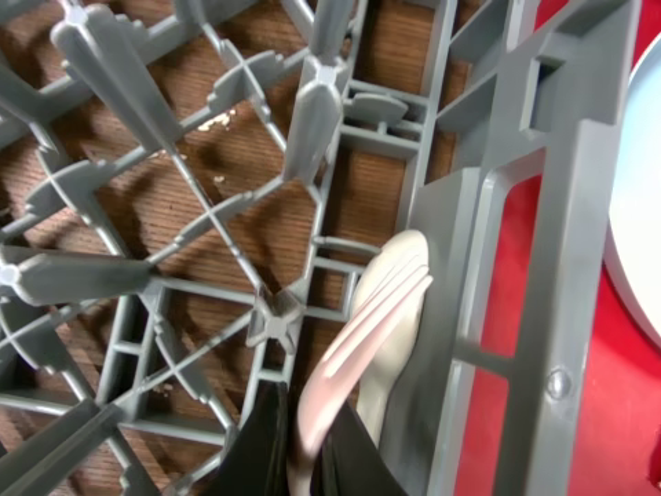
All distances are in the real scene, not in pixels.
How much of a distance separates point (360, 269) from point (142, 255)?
3.41 inches

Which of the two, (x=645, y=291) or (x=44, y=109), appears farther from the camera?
(x=645, y=291)

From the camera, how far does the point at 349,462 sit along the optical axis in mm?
62

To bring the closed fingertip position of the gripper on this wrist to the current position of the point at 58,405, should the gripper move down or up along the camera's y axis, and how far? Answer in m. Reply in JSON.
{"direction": "down", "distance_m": 0.021}

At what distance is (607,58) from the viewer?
0.099 m

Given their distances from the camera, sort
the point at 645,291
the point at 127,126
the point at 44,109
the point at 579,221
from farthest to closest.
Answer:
the point at 645,291 > the point at 44,109 > the point at 127,126 > the point at 579,221

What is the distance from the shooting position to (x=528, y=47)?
0.391 ft

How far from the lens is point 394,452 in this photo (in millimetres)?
142

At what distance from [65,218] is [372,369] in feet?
0.434

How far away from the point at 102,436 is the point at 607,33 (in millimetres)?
179

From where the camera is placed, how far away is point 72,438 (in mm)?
122

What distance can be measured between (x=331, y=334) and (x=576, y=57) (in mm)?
123

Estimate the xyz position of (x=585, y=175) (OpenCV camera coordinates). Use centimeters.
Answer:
(5.2, -1.5, 9.4)

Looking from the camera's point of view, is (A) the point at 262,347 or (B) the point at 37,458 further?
(A) the point at 262,347

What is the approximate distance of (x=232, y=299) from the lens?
0.534ft

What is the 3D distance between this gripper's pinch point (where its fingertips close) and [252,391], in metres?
0.069

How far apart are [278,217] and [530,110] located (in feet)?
0.332

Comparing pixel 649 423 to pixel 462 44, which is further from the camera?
pixel 649 423

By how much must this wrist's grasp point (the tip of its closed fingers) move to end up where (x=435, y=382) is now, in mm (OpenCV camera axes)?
(35, 4, 34)

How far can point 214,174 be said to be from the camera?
181 mm

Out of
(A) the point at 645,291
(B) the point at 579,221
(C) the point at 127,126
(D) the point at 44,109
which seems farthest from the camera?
(A) the point at 645,291

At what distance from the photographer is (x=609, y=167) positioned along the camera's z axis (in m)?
0.094

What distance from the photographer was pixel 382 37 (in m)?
0.192

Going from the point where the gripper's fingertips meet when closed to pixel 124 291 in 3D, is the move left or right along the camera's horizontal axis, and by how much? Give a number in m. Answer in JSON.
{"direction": "left", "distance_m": 0.059}

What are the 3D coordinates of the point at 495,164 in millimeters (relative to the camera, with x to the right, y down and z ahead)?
(45, -23, 125)

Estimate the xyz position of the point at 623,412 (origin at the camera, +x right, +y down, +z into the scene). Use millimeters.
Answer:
(126, 71, 197)
